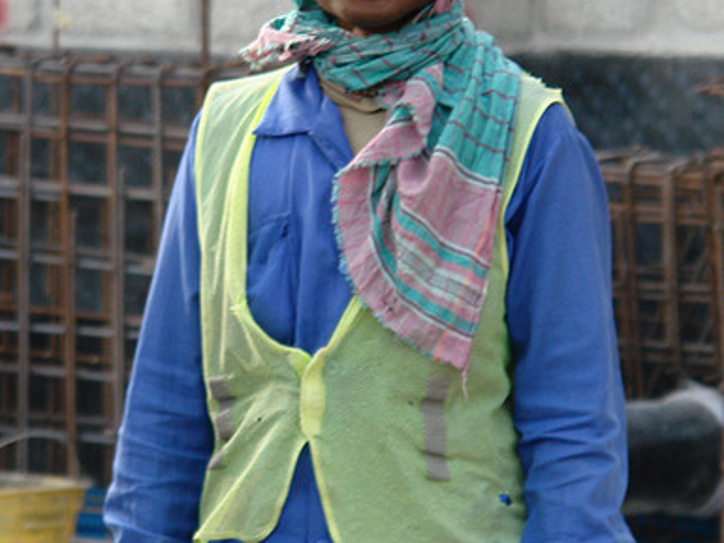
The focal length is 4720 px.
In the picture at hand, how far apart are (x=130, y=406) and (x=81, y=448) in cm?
1042

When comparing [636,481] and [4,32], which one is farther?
[4,32]

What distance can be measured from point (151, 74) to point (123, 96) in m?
0.84

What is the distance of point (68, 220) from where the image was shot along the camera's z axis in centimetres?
1655

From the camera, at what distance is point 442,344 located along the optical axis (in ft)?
21.0

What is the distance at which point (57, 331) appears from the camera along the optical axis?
16876 mm

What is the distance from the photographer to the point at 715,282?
1528 centimetres

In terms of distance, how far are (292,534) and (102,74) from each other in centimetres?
1002

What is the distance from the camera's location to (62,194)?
654 inches

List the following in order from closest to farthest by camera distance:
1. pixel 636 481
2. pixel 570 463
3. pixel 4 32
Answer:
pixel 570 463 → pixel 636 481 → pixel 4 32

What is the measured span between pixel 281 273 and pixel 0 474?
9772 millimetres

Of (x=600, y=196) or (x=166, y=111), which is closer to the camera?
(x=600, y=196)

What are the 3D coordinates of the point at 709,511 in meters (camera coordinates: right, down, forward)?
(1.14, 0.79, 15.45)

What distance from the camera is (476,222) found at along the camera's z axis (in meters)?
6.47

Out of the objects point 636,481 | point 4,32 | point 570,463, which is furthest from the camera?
point 4,32

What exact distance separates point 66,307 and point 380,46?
10.2 meters

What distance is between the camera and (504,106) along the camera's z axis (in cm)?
659

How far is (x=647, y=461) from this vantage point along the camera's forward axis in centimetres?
1487

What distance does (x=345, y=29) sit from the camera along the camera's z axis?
21.8ft

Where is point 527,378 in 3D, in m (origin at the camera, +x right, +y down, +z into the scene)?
(0.23, 0.15, 6.50)

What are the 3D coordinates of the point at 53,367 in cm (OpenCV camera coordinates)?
(-111, 34, 1695)

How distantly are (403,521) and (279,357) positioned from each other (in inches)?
11.7

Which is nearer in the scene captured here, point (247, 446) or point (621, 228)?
point (247, 446)
